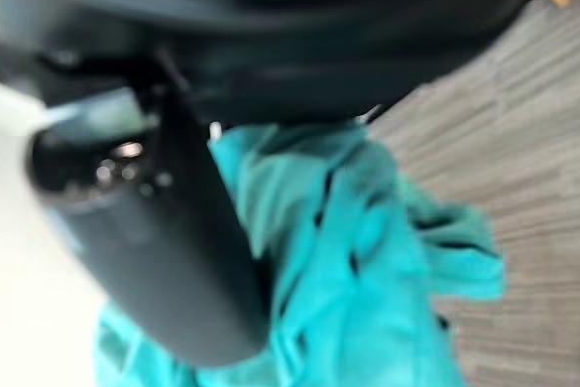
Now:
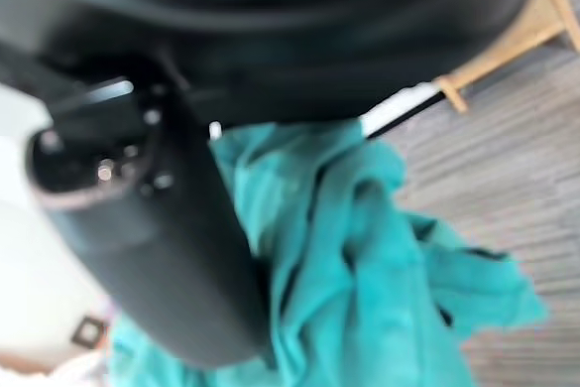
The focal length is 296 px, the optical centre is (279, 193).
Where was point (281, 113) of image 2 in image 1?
on the gripper
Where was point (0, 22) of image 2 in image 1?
on the gripper
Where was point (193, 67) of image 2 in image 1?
on the gripper
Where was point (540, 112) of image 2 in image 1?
out of view
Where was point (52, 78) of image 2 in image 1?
on the gripper
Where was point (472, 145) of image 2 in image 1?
[567, 45]
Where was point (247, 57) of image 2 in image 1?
on the gripper
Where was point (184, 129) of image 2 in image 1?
on the gripper
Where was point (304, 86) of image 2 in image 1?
on the gripper
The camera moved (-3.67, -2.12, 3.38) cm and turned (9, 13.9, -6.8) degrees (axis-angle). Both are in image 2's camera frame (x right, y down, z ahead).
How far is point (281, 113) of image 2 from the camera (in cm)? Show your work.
Same point in image 1: it moves with the camera, so can't triangulate
Depth ≈ 8.8 cm
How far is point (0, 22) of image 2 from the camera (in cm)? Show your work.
Same point in image 1: it moves with the camera, so can't triangulate
Depth ≈ 5.2 cm
